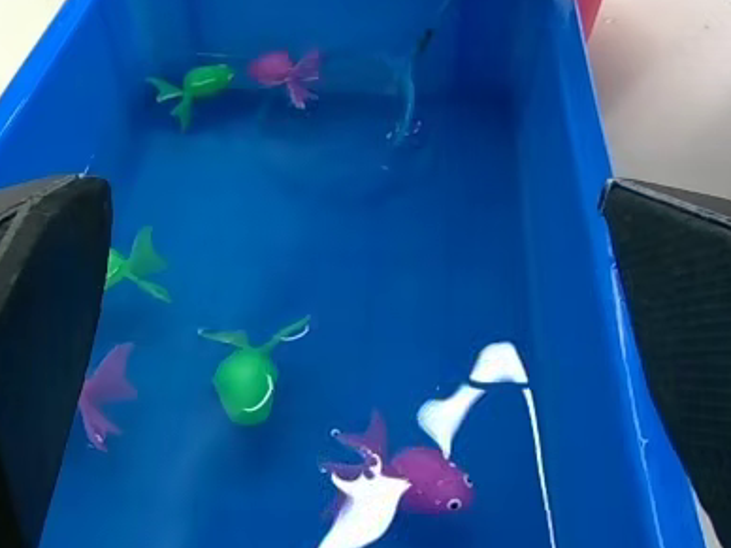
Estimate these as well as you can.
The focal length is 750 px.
The estimated depth of pixel (259, 447) from the camera is 21.3 centimeters.
Comparing pixel (409, 55) and pixel (549, 543), the smaller distance from the camera belongs to pixel (549, 543).
The 3D distance between pixel (315, 55) and pixel (409, 55) comes to 4.0 centimeters.
